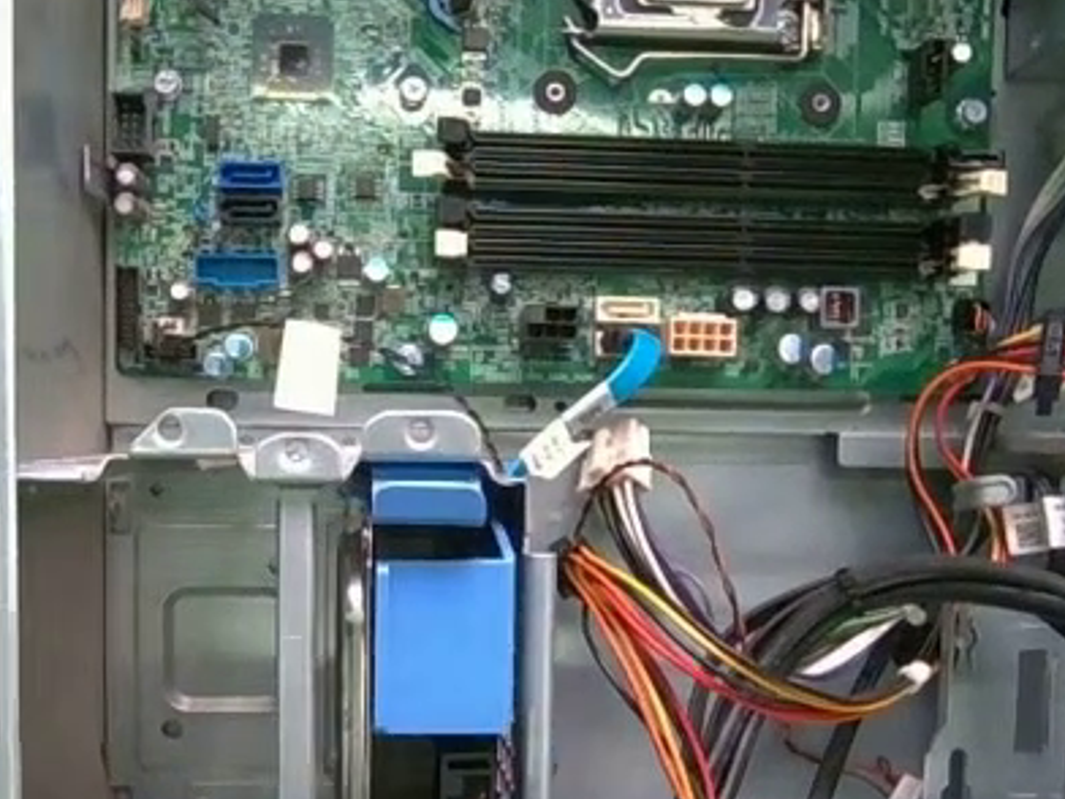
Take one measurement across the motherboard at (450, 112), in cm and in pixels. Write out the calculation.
Real span ≈ 24.6 cm
Endpoints: (112, 112), (993, 112)
Span in the image = 993 - 112 = 881 px
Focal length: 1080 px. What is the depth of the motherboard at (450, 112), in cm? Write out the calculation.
Depth = focal length · real span / span in the image = 1080 · 24.6 / 881 = 30.2 cm
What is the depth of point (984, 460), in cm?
29.2
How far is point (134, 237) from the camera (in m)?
0.291
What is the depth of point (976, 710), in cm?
27.1
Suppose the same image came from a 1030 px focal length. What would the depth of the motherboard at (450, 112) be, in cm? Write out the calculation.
Depth = focal length · real span / span in the image = 1030 · 24.6 / 881 = 28.8 cm
